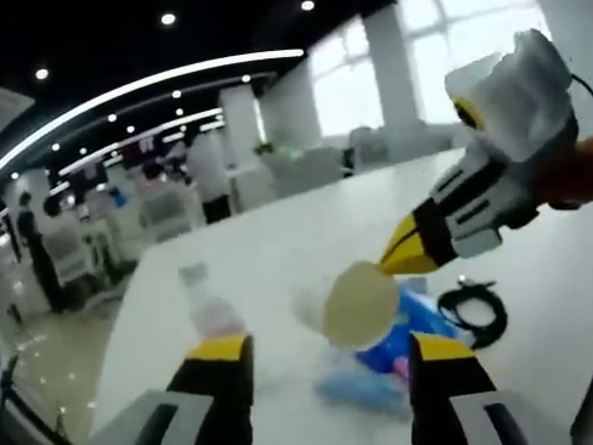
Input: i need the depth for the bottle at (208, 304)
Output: roughly 9.2 inches
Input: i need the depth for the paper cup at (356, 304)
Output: roughly 6.9 inches
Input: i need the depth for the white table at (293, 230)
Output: roughly 30.5 inches
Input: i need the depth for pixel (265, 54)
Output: roughly 151.3 inches
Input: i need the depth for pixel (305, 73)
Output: roughly 178.3 inches
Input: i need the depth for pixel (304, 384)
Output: roughly 10.3 inches
